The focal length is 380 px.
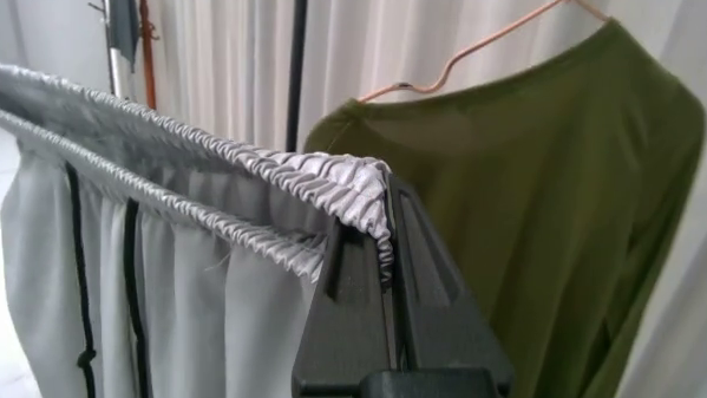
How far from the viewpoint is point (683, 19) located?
0.750 metres

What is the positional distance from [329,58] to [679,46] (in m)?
1.074

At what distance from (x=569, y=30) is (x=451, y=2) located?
0.370 m

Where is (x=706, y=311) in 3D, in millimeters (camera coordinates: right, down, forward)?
(725, 231, 789)

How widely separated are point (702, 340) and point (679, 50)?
59.8cm

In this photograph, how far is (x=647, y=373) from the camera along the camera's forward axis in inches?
34.86

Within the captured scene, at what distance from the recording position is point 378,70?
1.381m

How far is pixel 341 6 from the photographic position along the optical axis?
141.6cm

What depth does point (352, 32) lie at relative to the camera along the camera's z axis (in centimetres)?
143.8

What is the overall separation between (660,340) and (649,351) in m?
0.037

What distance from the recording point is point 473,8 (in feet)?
3.518

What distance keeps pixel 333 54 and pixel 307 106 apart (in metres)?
0.248

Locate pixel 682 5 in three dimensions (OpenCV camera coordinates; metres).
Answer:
(0.643, -0.378, 0.746)

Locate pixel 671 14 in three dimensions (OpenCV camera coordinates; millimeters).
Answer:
(634, -368, 762)

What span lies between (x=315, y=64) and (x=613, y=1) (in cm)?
103.2

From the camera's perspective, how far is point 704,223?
786 millimetres

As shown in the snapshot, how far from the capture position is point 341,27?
1443mm

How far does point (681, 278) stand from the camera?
0.818 m
